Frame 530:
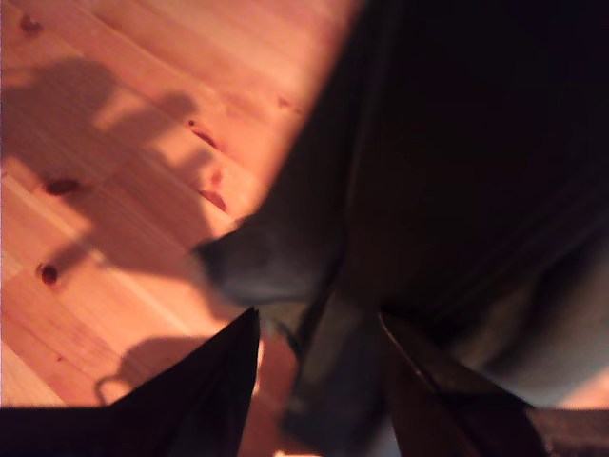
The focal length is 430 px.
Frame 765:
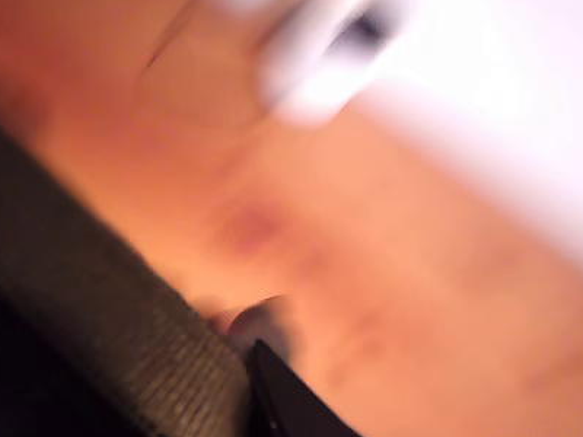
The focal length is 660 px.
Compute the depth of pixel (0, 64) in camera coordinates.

44.2 centimetres

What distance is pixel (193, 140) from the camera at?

48.7 centimetres

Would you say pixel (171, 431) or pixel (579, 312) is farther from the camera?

pixel (579, 312)

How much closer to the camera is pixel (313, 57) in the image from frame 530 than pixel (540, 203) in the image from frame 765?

13.1 centimetres

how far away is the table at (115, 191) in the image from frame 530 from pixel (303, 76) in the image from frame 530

23.4 centimetres

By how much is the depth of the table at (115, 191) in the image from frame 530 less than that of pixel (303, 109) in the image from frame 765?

15.8 centimetres

